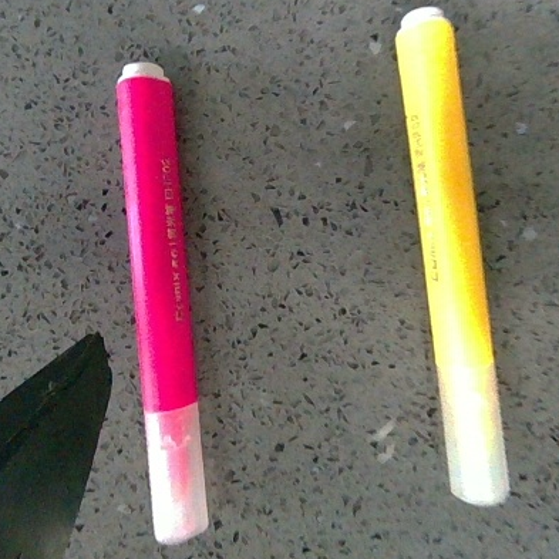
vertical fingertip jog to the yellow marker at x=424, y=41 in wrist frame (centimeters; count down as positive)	-4
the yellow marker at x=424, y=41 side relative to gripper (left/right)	right
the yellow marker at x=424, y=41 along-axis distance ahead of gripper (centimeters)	8
